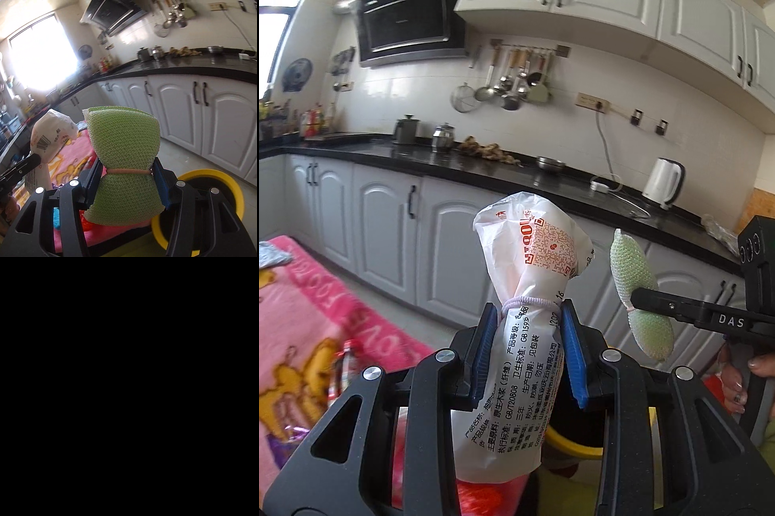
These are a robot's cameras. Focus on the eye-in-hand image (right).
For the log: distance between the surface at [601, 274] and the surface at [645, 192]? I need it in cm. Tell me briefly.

Taking depth into account, the surface at [601, 274] and the surface at [645, 192] are 52.8 cm apart.

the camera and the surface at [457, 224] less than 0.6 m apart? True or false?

False

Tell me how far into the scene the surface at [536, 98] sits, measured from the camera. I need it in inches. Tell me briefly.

From where the picture was taken, the surface at [536, 98] is about 39.0 in away.

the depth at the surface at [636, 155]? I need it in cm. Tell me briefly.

Looking through the camera, the surface at [636, 155] is about 105.1 cm away.

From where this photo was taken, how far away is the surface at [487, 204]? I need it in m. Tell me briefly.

Looking through the camera, the surface at [487, 204] is about 0.764 m away.

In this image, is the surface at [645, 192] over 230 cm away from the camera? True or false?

False

